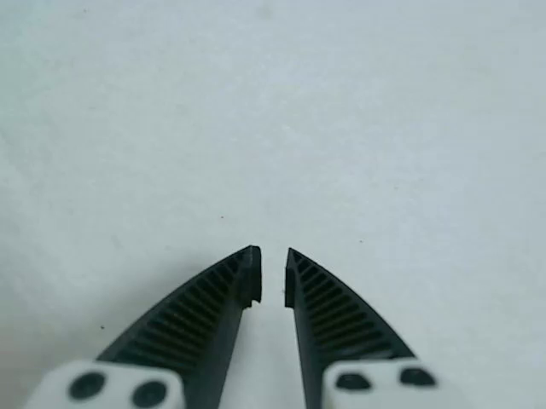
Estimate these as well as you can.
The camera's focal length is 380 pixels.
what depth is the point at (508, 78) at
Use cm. 19.0
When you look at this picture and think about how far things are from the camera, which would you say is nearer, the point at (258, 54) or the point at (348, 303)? point at (348, 303)
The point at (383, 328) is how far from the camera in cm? 9.4
